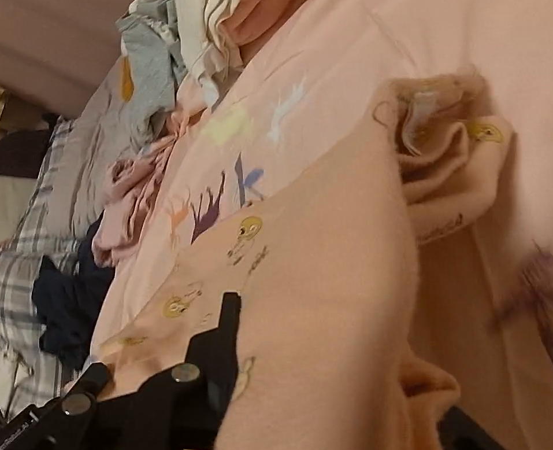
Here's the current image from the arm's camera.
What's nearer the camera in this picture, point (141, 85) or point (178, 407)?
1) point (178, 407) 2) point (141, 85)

1

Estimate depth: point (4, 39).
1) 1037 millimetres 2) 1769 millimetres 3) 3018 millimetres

1

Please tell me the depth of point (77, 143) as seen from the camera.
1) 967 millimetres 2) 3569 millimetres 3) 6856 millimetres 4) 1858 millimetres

1

